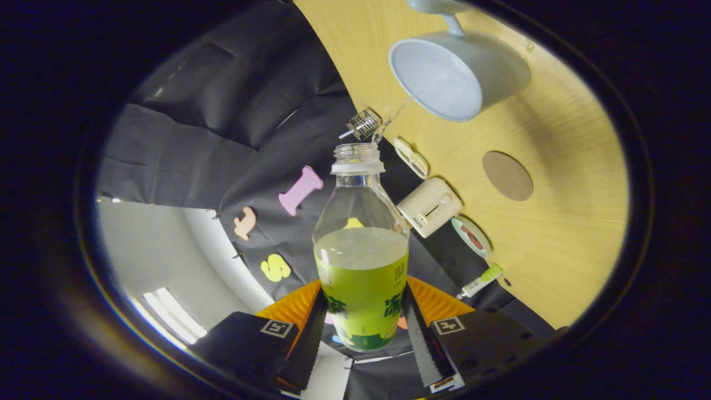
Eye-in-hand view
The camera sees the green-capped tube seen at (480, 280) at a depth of 489 millimetres.
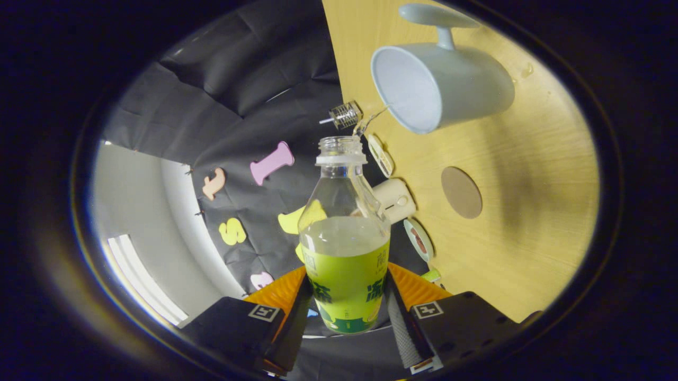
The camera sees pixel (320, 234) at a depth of 96 millimetres.
